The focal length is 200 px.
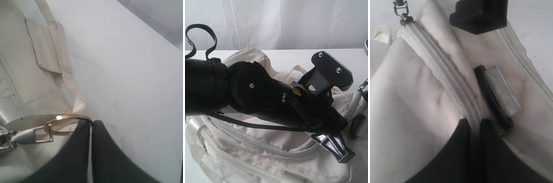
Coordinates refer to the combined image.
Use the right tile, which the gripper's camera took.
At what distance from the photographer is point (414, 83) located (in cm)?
14.6

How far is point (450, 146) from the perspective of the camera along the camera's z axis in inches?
3.44

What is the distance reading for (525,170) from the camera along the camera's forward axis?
6.9 centimetres

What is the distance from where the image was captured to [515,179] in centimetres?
6.3

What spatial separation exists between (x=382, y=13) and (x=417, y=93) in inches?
14.22

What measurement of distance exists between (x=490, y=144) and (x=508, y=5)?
0.426 metres

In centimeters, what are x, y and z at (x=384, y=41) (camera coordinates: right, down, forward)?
(-14.6, -9.6, 38.6)

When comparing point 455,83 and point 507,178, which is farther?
point 455,83

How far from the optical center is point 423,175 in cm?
6.8

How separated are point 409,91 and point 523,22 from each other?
0.348 metres

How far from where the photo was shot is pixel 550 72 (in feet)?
1.143

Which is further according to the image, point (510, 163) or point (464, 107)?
point (464, 107)

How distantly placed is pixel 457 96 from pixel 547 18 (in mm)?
382

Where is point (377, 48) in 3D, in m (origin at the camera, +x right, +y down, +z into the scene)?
(-0.158, -0.082, 0.383)

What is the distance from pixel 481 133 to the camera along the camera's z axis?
0.324 feet

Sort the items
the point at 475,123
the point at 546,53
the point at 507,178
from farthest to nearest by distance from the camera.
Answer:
1. the point at 546,53
2. the point at 475,123
3. the point at 507,178

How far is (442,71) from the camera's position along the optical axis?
129 mm
